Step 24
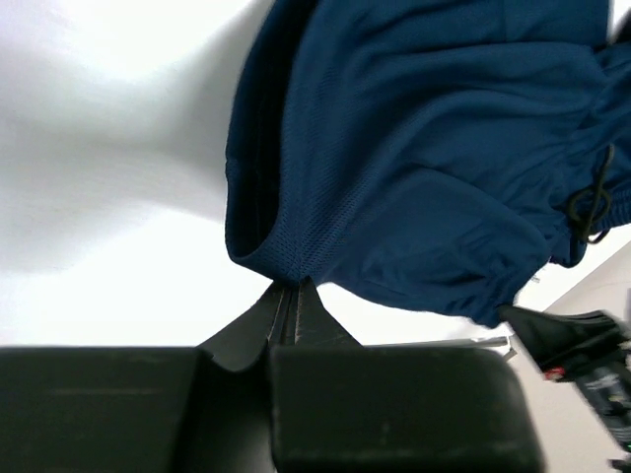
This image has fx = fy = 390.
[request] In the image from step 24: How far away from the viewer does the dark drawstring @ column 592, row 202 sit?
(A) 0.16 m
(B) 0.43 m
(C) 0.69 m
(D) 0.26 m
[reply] (B)
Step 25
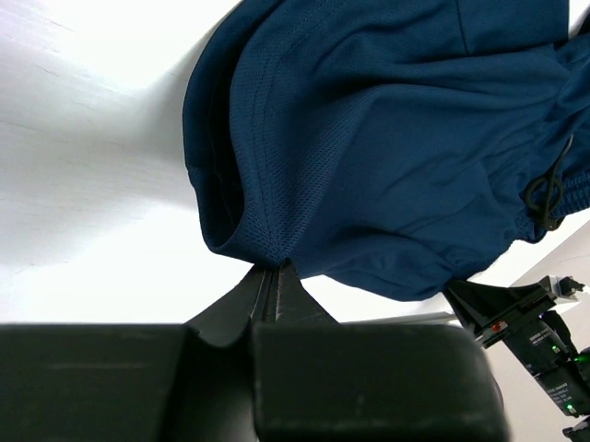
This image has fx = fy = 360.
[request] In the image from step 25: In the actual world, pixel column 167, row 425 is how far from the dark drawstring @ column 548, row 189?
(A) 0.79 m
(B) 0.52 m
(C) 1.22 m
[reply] (B)
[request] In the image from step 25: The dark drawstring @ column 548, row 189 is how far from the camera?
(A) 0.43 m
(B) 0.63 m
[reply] (A)
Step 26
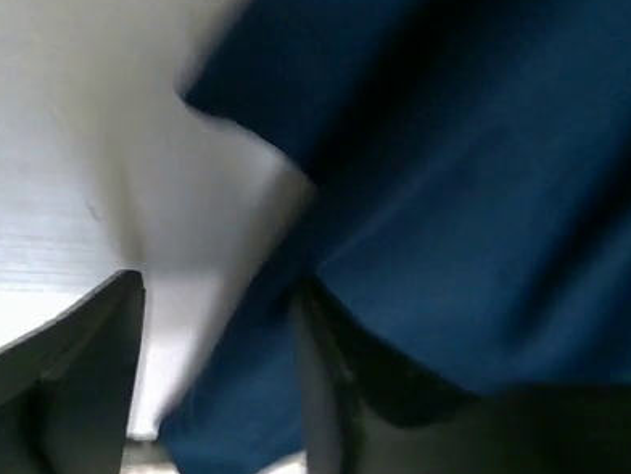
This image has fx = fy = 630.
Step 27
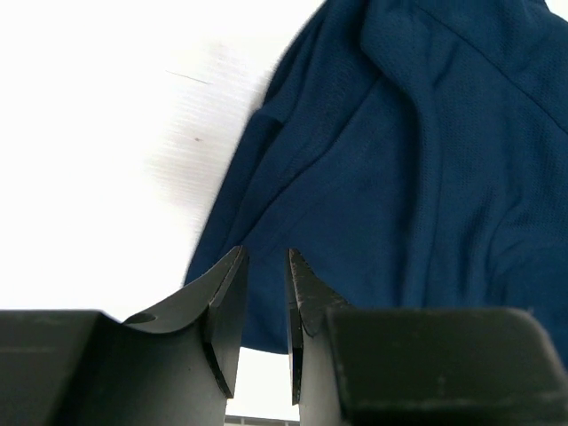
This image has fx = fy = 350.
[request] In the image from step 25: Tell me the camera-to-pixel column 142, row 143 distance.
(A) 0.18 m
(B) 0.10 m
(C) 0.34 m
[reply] (A)
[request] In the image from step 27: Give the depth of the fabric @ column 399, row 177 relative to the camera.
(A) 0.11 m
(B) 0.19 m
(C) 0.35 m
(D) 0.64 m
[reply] (B)
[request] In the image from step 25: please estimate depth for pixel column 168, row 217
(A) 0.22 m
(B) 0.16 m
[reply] (A)
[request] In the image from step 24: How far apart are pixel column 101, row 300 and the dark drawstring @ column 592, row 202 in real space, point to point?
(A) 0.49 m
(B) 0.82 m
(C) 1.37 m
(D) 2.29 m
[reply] (A)
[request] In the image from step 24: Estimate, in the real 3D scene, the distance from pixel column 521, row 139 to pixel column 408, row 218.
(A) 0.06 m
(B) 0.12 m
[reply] (B)
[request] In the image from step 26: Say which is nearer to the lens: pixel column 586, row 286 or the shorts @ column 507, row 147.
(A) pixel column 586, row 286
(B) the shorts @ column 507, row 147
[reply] (B)
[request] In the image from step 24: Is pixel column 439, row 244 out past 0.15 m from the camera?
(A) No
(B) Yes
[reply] (B)
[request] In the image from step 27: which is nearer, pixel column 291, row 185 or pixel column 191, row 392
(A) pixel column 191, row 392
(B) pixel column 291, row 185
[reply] (A)
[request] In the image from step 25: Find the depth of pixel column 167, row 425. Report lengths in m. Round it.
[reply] 0.03 m.
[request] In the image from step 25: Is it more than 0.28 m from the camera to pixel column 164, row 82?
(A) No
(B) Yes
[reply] (A)
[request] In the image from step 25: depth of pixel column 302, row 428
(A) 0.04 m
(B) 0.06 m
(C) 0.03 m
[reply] (C)
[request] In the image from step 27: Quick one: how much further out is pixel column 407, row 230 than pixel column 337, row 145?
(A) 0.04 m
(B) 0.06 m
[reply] (A)
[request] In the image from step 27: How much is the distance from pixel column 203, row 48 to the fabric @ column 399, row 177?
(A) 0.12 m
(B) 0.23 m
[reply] (A)
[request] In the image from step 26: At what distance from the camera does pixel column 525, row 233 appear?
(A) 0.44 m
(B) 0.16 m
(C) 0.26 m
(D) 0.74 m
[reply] (B)
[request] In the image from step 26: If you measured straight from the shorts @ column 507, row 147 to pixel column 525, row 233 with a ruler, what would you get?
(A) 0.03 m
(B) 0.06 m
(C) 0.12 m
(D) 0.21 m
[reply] (A)
